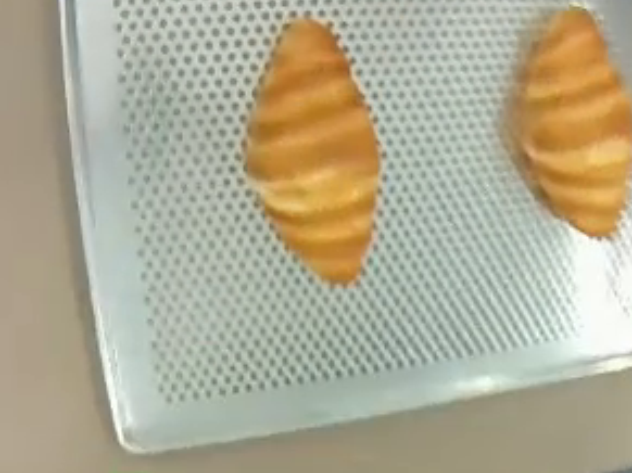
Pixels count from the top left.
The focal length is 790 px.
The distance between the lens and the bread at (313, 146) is 40.5 cm.
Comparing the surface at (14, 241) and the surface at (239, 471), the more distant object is the surface at (239, 471).
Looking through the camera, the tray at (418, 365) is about 49.8 cm away.
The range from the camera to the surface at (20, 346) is 44.3 cm.
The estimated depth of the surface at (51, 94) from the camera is 41.5 cm.
